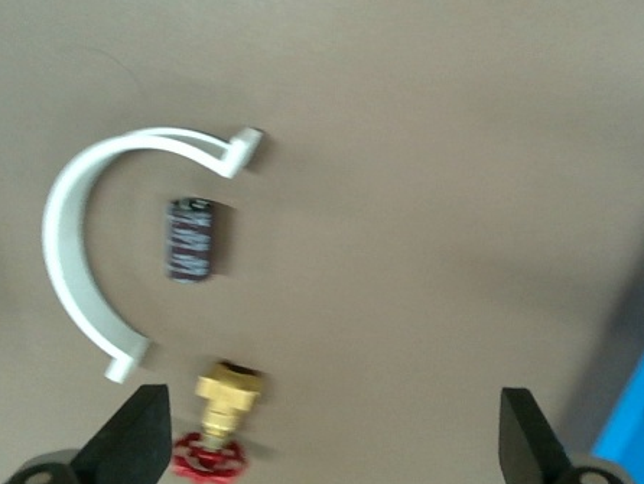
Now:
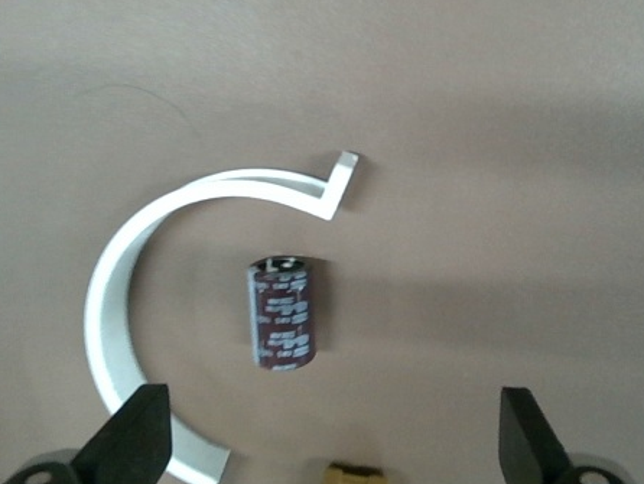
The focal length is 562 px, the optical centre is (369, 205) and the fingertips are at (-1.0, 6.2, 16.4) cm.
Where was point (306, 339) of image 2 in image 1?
[204, 263]
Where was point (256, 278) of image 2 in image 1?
[169, 212]
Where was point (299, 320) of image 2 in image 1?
[200, 248]
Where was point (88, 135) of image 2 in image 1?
[62, 82]
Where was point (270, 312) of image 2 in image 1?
[177, 239]
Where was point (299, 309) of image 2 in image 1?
[200, 241]
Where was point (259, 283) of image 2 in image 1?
[170, 216]
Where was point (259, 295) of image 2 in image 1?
[169, 224]
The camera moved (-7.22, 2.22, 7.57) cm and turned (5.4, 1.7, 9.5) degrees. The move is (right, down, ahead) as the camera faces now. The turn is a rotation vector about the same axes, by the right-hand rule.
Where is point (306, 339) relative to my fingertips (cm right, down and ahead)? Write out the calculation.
Same point in image 1: (204, 263)
Lens distortion: small
Corrected for the turn = (204, 263) rotated by (-5.4, -1.7, -9.5) degrees = (200, 346)
Parallax in x = 200 − 306 = -106 px
Pixels from centre = 200 − 369 = -169 px
Depth = (focal length × move right − pixels from centre × move ahead) / parallax = (562 × (-7.22) − (-169) × 7.57) / (-106) = (-4057.64 − (-1279.33)) / (-106) = -2778.31 / (-106) = 26.2 cm
Right of the camera = (x − centre x) × depth / focal length = (306 − 369) × 26.2 / 562 = -2.9 cm
Down from the camera = (y − centre y) × depth / focal length = (339 − 205) × 26.2 / 562 = 6.2 cm
From the fingertips = (right, down, depth) − fingertips = (-2.9, 6.2, 26.2) − (-1.0, 6.2, 16.4) = (-1.9, 0.0, 9.8) cm
Would closing now pinch that exact spot? no
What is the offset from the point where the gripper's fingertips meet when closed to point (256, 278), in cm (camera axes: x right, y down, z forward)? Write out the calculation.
Same point in image 1: (169, 212)
Lens distortion: small
Corrected for the turn = (169, 212) rotated by (-5.4, -1.7, -9.5) degrees = (157, 300)
Parallax in x = 157 − 256 = -99 px
Pixels from centre = 157 − 369 = -212 px
Depth = (focal length × move right − pixels from centre × move ahead) / parallax = (562 × (-7.22) − (-212) × 7.57) / (-99) = (-4057.64 − (-1604.84)) / (-99) = -2452.8 / (-99) = 24.8 cm
Right of the camera = (x − centre x) × depth / focal length = (256 − 369) × 24.8 / 562 = -5.0 cm
Down from the camera = (y − centre y) × depth / focal length = (278 − 205) × 24.8 / 562 = 3.2 cm
From the fingertips = (right, down, depth) − fingertips = (-5.0, 3.2, 24.8) − (-1.0, 6.2, 16.4) = (-4.0, -3.0, 8.4) cm
Would closing now pinch that exact spot? no
